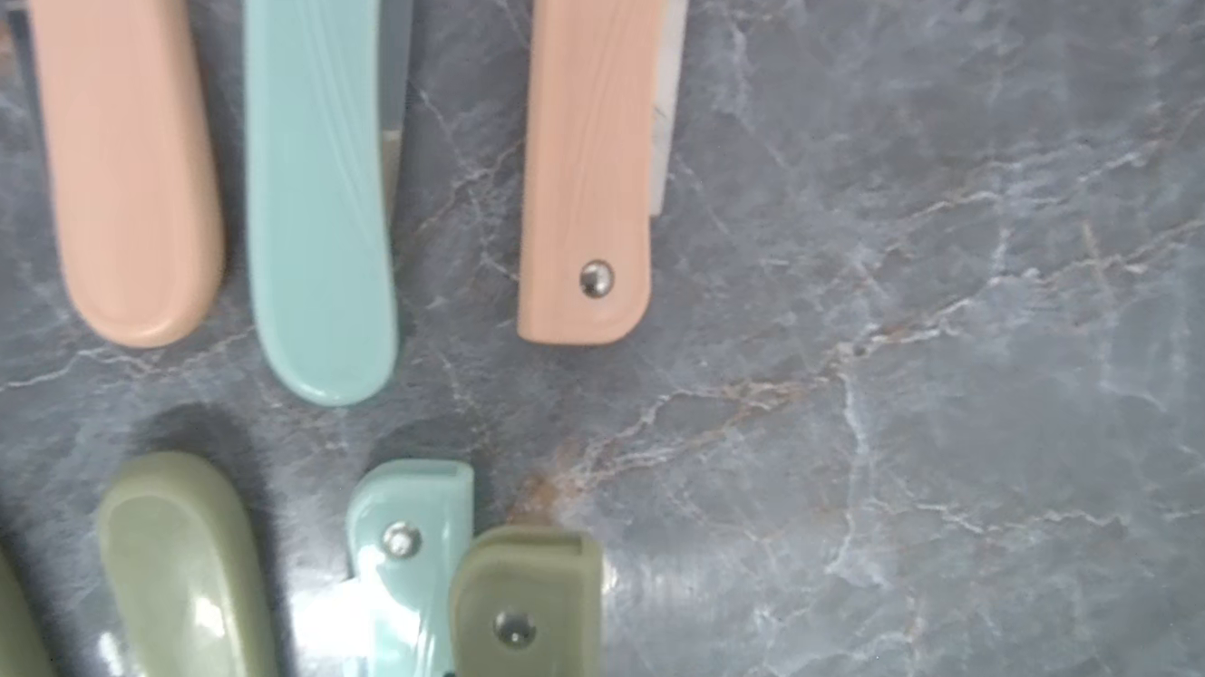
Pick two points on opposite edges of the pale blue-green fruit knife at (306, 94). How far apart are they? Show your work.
Actual size ≈ 2.3 cm
Edges: (245, 94), (404, 96)
Apparent size = √((404 − 245)² + (96 − 94)²) = 159 px
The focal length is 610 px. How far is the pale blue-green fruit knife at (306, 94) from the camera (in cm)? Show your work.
Distance = focal length × actual size / apparent size = 610 × 2.3 / 159 = 8.8 cm
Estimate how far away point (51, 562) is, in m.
0.108
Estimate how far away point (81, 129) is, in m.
0.087
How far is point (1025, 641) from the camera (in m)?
0.140
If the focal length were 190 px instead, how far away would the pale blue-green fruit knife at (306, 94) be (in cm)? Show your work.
Distance = focal length × actual size / apparent size = 190 × 2.3 / 159 = 2.7 cm
